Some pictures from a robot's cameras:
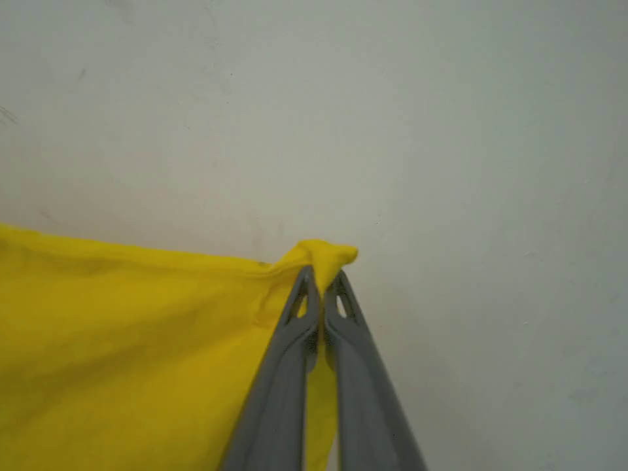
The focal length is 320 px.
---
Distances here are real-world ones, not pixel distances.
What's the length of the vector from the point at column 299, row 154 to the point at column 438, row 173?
About 9.0 centimeters, straight-line.
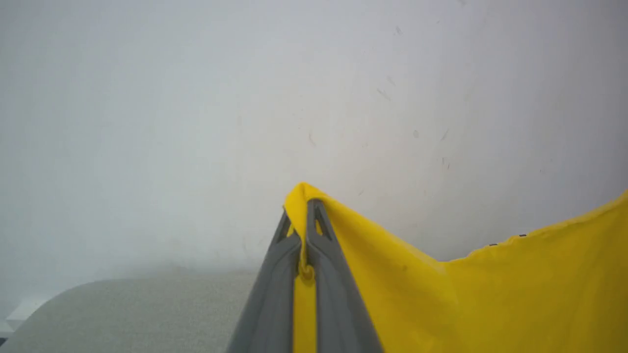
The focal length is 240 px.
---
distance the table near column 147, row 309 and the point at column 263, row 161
That's roughly 27.5 centimeters.
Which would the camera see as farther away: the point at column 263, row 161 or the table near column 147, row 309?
The point at column 263, row 161 is further.
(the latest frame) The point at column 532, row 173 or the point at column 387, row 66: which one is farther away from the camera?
The farther one is the point at column 532, row 173.
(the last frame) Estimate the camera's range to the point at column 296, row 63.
38.7 centimeters.
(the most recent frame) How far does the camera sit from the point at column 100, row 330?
That's 28.5 centimeters.
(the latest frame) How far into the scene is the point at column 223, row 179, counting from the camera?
Looks like 45.4 centimeters.
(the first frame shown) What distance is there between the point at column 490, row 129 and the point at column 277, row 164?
About 13.7 centimeters, straight-line.
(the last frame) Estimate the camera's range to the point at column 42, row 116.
The depth is 37.5 centimeters.
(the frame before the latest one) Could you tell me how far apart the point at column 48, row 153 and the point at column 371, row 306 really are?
Close to 24.1 centimeters.
